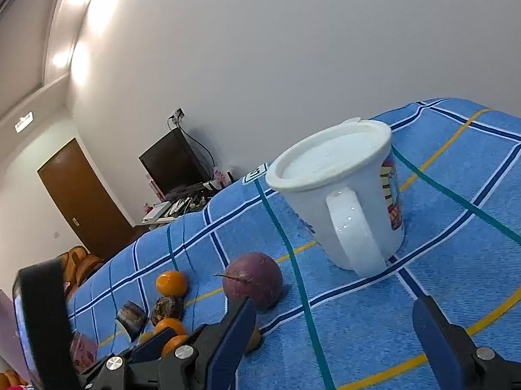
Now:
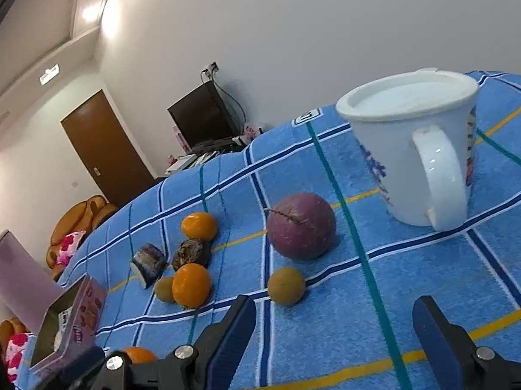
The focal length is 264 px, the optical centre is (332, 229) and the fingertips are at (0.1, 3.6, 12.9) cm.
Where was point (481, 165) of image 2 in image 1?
[415, 202]
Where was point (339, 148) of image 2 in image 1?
[285, 202]
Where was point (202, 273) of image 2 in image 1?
[177, 325]
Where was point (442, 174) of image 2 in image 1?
[352, 232]
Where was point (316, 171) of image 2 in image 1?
[266, 227]
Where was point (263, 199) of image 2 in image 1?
[224, 256]
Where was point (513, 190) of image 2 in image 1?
[443, 224]
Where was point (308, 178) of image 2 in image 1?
[260, 234]
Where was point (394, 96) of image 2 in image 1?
[319, 155]
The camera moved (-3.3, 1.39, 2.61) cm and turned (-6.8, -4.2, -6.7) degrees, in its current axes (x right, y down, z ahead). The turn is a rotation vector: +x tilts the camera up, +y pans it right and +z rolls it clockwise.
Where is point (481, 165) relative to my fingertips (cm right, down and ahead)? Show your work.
Match in image 1: (415, 202)
Lens distortion: too large to triangulate
Estimated depth ≈ 20.1 cm
Right of the camera ≈ 13.1 cm
Down from the camera ≈ -5.6 cm
From the fingertips = (right, down, depth) − fingertips = (13.1, -5.6, 20.1) − (0.1, 3.6, 12.9) = (13.0, -9.2, 7.2) cm
Is that point where the fingertips would close? no
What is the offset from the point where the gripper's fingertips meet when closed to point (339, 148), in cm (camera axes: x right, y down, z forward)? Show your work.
Match in image 1: (285, 202)
Lens distortion: small
Corrected for the turn = (285, 202) rotated by (6.8, 4.2, 6.7) degrees = (309, 166)
Shift in x = 309 − 339 = -30 px
Pixels from centre = 309 − 332 = -23 px
Depth = (focal length × move right − pixels from centre × move ahead) ÷ shift = (264 × (-3.3) − (-23) × 2.61) ÷ (-30) = (-871.2 − (-60.03)) ÷ (-30) = -811.17 ÷ (-30) = 27.0 cm
Right of the camera ≈ 0.7 cm
Down from the camera ≈ -8.7 cm
From the fingertips = (right, down, depth) − fingertips = (0.7, -8.7, 27.0) − (0.1, 3.6, 12.9) = (0.6, -12.3, 14.1) cm
Is that point where the fingertips would close? no
